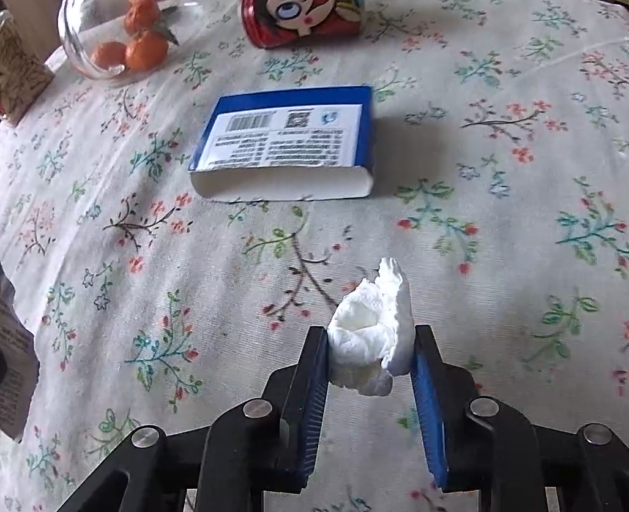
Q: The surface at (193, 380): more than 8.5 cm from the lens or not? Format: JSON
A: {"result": true}
